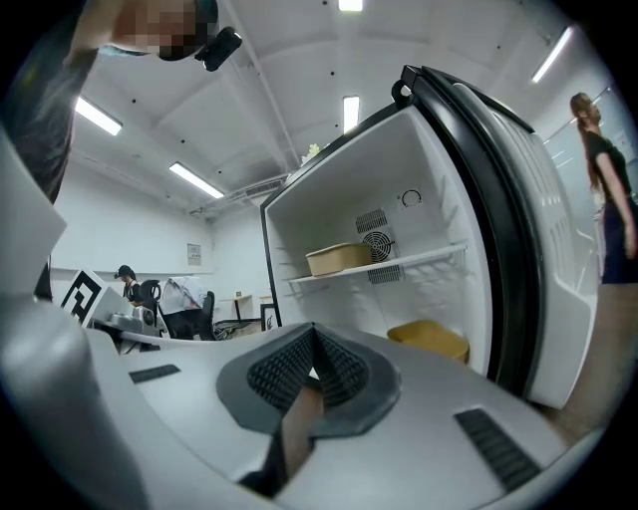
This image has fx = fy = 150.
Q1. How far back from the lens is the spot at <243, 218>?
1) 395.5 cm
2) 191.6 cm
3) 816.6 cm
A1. 1) 395.5 cm

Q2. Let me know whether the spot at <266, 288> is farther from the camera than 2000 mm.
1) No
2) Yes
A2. 2) Yes

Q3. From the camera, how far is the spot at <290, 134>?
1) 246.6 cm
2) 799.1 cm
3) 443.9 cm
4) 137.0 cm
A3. 1) 246.6 cm

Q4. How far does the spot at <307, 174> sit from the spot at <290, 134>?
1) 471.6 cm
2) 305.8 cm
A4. 2) 305.8 cm

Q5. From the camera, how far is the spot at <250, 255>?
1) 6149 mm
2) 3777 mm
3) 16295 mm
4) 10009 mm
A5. 2) 3777 mm

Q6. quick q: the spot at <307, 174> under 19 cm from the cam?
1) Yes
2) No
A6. 2) No

